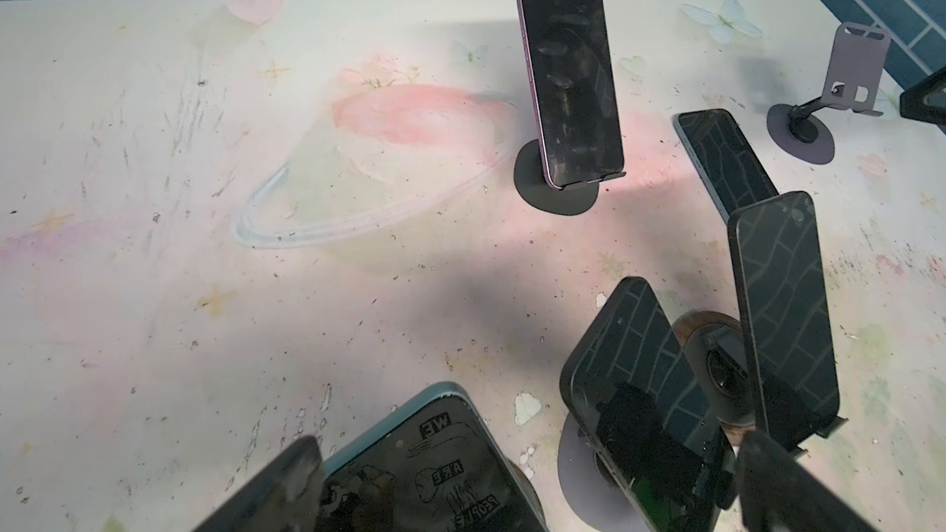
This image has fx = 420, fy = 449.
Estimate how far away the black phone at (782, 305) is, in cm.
25.0
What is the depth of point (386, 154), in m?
0.39
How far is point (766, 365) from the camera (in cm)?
25.6
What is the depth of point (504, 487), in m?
0.17
